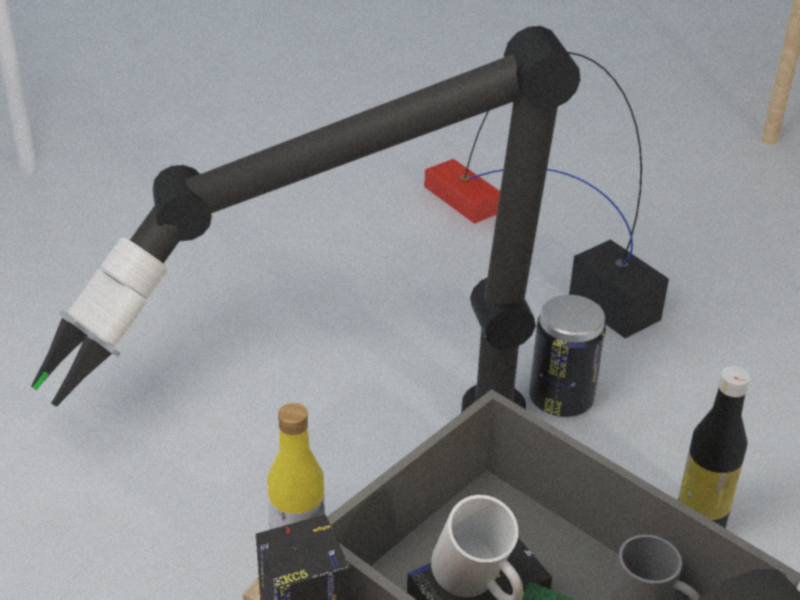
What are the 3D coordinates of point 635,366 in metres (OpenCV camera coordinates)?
(0.316, 0.089, 1.696)

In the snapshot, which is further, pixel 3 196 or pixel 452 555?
pixel 3 196

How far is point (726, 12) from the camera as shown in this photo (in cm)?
257.1

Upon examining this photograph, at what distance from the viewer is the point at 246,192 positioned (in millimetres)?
1404

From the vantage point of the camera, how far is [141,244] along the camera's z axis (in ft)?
4.65

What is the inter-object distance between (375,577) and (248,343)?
0.54 meters

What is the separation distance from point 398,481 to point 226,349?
42.4 cm

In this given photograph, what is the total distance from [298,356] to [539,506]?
0.40 metres

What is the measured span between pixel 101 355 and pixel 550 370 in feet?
1.78

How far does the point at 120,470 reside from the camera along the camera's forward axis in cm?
152.4

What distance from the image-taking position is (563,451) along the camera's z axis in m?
1.42

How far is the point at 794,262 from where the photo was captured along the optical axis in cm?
189.2

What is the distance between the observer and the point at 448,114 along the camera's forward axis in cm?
132.0

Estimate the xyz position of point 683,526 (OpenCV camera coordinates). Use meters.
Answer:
(0.300, 0.240, 1.338)

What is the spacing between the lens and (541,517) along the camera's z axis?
4.840 feet

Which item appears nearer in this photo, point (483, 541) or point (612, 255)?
point (483, 541)

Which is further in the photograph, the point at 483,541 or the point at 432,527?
the point at 432,527

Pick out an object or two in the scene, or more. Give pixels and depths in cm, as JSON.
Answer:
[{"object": "bottle", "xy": [717, 451], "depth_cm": 136.7}]
